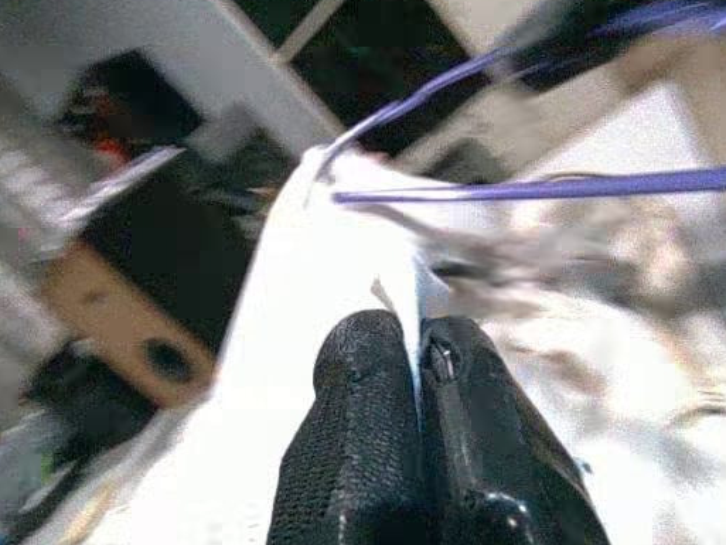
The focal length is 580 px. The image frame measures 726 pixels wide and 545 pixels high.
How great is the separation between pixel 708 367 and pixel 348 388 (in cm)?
26.2

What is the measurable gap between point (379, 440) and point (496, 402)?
0.015 m

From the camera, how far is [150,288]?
3.042 feet

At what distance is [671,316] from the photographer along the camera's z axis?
0.312 metres

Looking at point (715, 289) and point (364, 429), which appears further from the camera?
point (715, 289)

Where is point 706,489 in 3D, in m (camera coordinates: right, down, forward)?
(0.131, 0.083, 0.214)

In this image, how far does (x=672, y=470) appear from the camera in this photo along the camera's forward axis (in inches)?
8.98

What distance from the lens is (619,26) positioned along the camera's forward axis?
0.192m

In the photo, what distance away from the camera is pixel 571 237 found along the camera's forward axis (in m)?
0.359

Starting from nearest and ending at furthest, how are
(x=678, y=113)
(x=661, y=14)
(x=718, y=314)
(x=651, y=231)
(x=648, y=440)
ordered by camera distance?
(x=661, y=14) < (x=648, y=440) < (x=718, y=314) < (x=651, y=231) < (x=678, y=113)

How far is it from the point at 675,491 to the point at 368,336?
0.199 metres

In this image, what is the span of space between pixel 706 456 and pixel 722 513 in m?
0.028

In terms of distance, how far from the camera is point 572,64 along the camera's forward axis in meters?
0.212

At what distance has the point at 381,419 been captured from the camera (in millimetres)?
65

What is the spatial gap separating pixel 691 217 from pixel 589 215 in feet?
0.275

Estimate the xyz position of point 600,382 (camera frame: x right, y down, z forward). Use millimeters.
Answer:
(121, 56, 290)

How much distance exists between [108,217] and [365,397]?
96.8 cm

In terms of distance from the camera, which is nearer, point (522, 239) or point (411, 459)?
point (411, 459)

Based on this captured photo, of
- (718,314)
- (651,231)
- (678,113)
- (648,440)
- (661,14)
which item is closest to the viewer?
(661,14)

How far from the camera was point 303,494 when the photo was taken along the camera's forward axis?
60mm

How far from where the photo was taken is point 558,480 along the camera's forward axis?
0.201 ft

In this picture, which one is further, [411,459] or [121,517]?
[121,517]

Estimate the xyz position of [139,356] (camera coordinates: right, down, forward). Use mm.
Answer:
(-394, 147, 1004)
